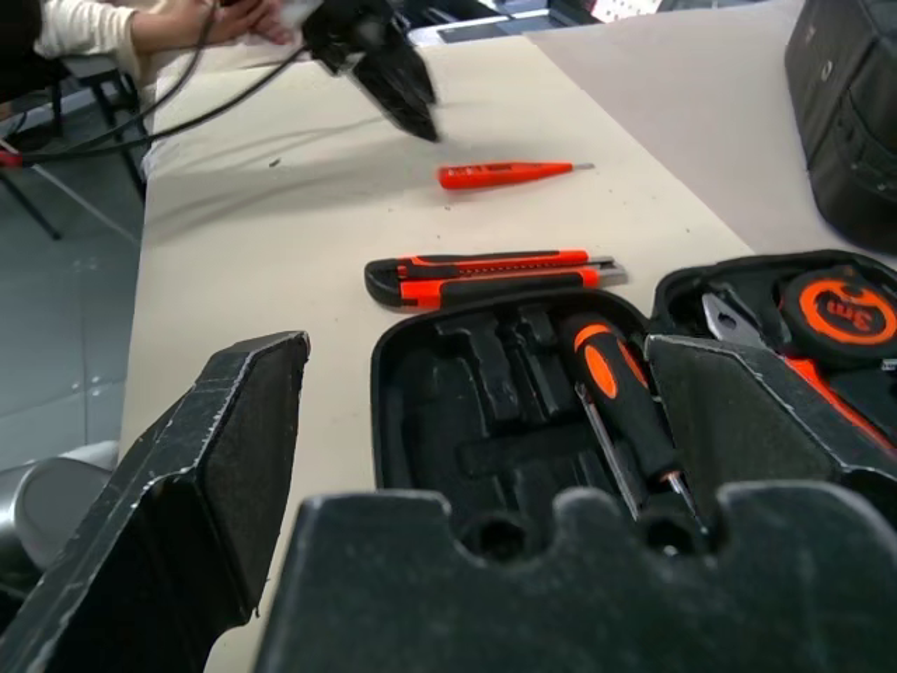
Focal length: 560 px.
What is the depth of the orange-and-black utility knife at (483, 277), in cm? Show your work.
Physical size ~ 15.3 cm
Opposite edges: (367, 286), (621, 268)
Size in the image = sqrt((621 - 367)**2 + (286 - 268)**2) = 255 px
Depth = focal length * physical size / size in the image = 560 * 15.3 / 255 = 33.6 cm
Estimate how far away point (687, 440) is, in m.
0.089
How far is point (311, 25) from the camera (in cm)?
34.9
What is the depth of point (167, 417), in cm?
6.5
